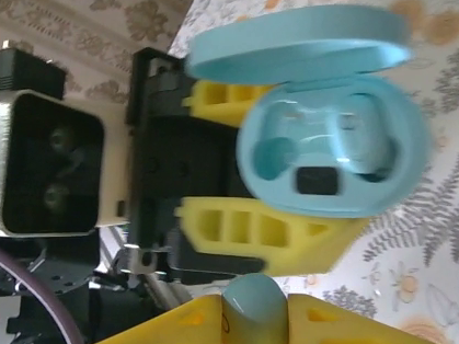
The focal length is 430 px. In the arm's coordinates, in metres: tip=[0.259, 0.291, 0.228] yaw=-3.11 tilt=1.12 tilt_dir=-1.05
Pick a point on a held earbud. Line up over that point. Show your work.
Held earbud: pixel (254, 317)
Where the gripper would land: (255, 317)
Gap right in the image ≈ 0.006 m
Gap up in the image ≈ -0.001 m
Image right, in the arm's axes = (cos(yaw), sin(yaw)) = (cos(-3.11), sin(-3.11)) = (-1.000, -0.032)
Image up, in the arm's axes = (-sin(yaw), cos(yaw)) = (0.032, -1.000)
Move = gap right * image right + gap up * image up = 0.006 * (-1.000, -0.032) + (-0.001) * (0.032, -1.000) = (-0.006, 0.001) m
Goal = tip + move = (0.259, 0.291) + (-0.006, 0.001) = (0.253, 0.292) m
Length of the move = sqrt((-0.006)^2 + 0.001^2) = 0.006 m
Lined up to begin with (within 0.02 m)? 0.006 < 0.02, so yes
